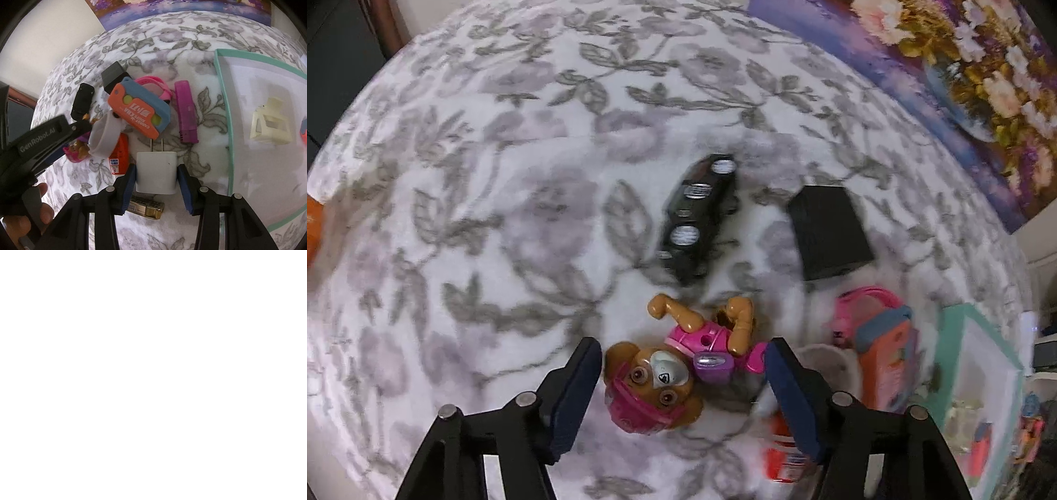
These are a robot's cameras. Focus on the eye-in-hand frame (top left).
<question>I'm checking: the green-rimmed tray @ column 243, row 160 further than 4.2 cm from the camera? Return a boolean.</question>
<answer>True</answer>
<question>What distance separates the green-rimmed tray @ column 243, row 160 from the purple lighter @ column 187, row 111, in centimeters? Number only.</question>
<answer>8.7</answer>
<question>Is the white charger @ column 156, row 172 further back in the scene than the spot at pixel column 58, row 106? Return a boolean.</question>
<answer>False</answer>
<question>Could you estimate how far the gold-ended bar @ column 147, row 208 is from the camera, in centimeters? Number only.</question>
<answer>11.0</answer>
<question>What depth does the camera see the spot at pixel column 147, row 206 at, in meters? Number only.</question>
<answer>0.111</answer>
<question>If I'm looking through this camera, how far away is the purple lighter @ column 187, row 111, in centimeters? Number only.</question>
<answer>12.9</answer>
